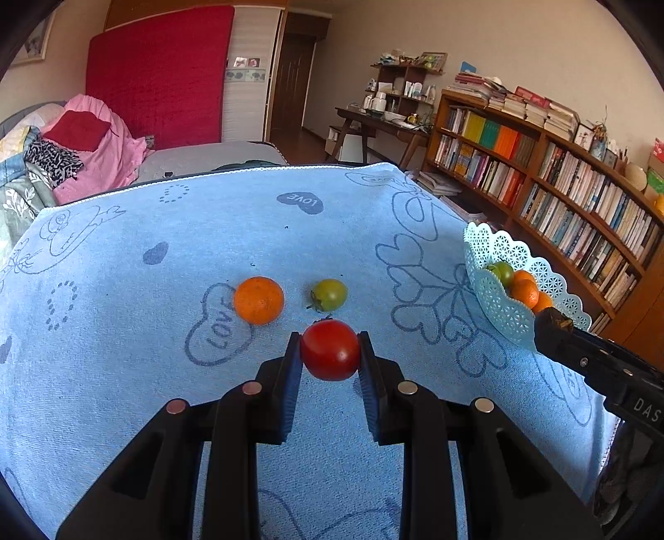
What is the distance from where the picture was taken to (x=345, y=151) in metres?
2.621

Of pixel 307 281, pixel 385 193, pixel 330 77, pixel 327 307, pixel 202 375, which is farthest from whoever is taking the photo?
pixel 330 77

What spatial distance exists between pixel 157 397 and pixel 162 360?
0.030m

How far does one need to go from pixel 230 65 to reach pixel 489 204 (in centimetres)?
308.2

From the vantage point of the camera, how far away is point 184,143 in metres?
2.221

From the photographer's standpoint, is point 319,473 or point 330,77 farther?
point 330,77

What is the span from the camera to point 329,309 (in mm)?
214

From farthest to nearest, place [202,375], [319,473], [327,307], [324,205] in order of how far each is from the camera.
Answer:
[324,205] → [327,307] → [202,375] → [319,473]

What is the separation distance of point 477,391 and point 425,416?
0.514ft

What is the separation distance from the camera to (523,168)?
982mm

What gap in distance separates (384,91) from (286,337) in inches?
104.69

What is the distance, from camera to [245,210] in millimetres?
321

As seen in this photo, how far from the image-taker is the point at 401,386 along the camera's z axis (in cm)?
7.8

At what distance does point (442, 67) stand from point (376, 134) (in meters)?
1.183

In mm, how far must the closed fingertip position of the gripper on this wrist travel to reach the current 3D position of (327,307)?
82

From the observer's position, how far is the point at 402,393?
7.5 centimetres

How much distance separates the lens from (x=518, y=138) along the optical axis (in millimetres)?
999

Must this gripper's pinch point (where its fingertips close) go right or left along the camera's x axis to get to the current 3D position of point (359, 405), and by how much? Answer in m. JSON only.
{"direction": "right", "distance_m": 0.021}

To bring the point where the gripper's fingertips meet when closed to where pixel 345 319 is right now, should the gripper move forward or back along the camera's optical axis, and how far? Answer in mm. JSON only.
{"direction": "forward", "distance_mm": 86}

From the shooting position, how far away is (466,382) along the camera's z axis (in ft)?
0.591

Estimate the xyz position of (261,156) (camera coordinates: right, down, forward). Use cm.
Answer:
(-46.6, -81.0, 159.1)

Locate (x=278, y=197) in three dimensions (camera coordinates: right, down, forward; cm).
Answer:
(-7.6, -11.5, 36.7)

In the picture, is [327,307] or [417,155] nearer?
[327,307]

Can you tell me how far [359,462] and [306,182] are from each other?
413 mm

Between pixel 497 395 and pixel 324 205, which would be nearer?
pixel 497 395

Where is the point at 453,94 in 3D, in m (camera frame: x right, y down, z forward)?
(0.812, -1.169, 1.216)

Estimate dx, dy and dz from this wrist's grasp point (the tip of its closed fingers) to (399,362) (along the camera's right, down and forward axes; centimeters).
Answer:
(5.6, 3.6, 6.1)
